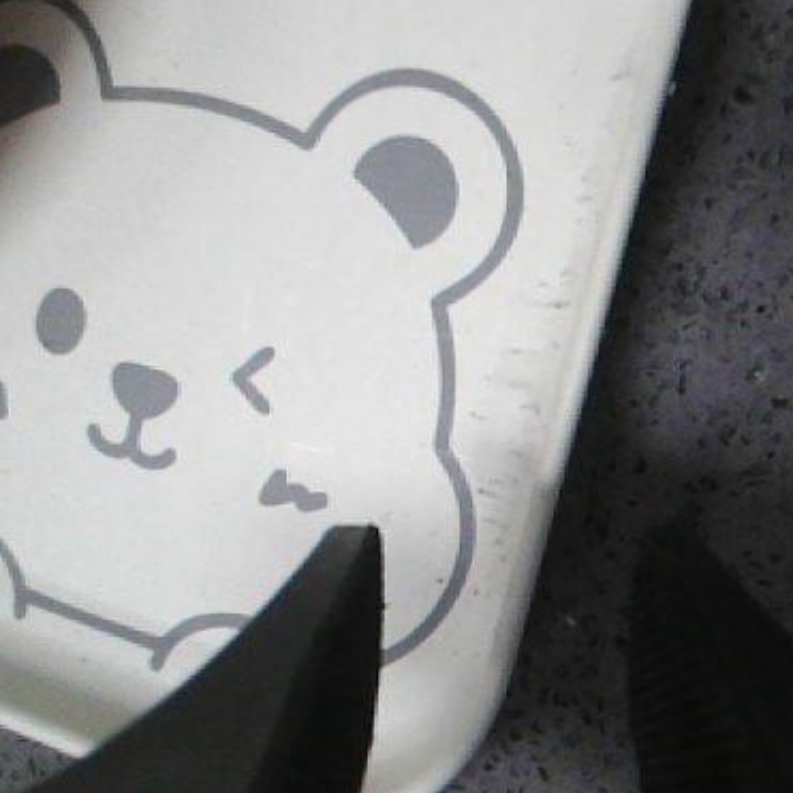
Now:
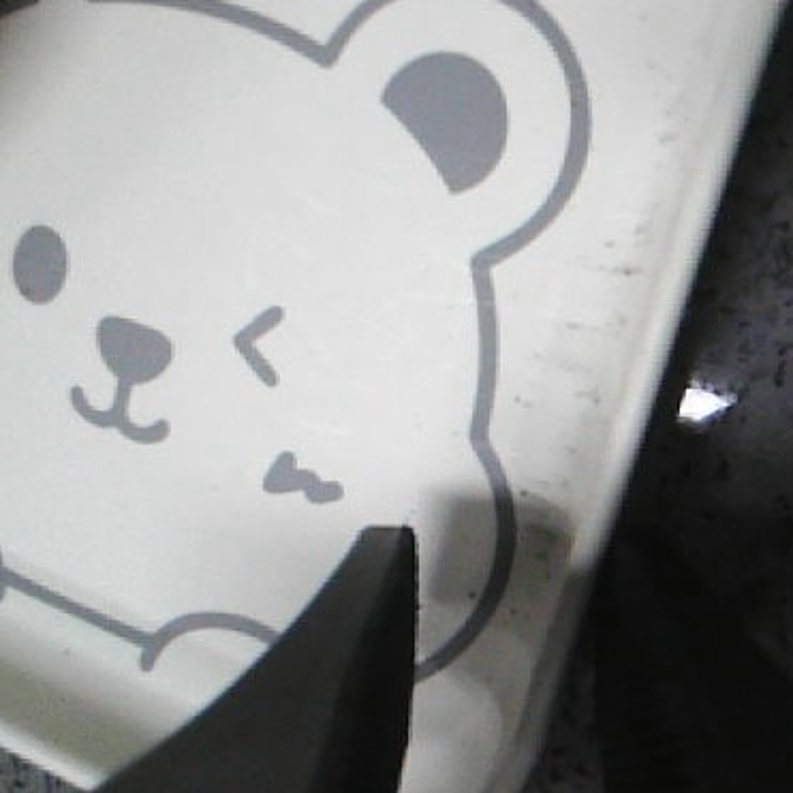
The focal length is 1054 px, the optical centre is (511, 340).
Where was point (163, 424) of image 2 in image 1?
[170, 452]
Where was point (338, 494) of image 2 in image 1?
[324, 503]
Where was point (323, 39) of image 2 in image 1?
[304, 128]
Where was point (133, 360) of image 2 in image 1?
[144, 398]
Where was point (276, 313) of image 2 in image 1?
[269, 352]
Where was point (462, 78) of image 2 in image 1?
[419, 156]
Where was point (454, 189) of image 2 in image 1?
[415, 244]
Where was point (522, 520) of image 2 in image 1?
[480, 514]
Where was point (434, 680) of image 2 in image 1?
[407, 660]
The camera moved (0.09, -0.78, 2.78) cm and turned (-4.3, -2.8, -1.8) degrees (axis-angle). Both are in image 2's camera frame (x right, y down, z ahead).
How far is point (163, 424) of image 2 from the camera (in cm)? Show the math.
Match in image 1: (170, 452)
Lens distortion: small
With the camera's turn undone = (170, 452) rotated by (4.3, 2.8, 1.8) degrees = (225, 362)
Disparity in x = 225 − 163 = 62 px
Pixels from centre = 225 − 511 = -286 px
Depth = (focal length × move right − pixels from centre × move ahead) ÷ disparity = (1054 × 0.09 − (-286) × 2.78) ÷ 62 = (94.86 − (-795.08)) ÷ 62 = 889.94 ÷ 62 = 14.4 cm
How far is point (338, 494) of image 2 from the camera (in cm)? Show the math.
Match in image 1: (324, 503)
Lens distortion: small
With the camera's turn undone = (324, 503) rotated by (4.3, 2.8, 1.8) degrees = (374, 417)
Disparity in y = 417 − 494 = -77 px
Pixels from centre = 417 − 340 = 77 px
Depth = (focal length × move down − pixels from centre × move ahead) ÷ disparity = (1054 × (-0.78) − 77 × 2.78) ÷ (-77) = (-822.12 − 214.06) ÷ (-77) = -1036.18 ÷ (-77) = 13.5 cm
